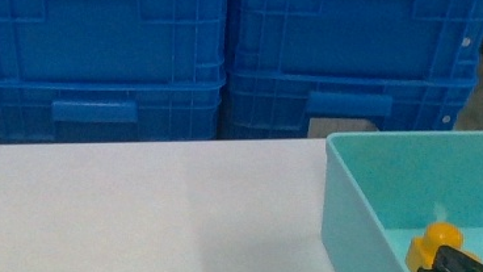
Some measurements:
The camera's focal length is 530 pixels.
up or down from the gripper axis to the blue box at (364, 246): down
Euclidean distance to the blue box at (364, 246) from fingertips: 299 mm
